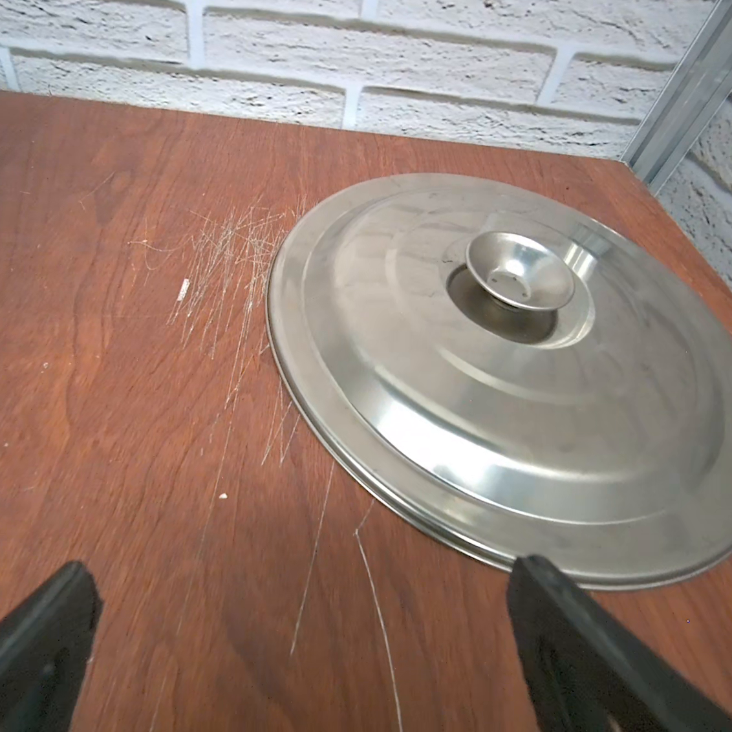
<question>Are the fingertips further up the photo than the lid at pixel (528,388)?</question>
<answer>No.</answer>
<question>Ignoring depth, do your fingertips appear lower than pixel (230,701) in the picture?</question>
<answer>No.</answer>
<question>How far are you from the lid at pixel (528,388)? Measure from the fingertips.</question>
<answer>0.135m.</answer>
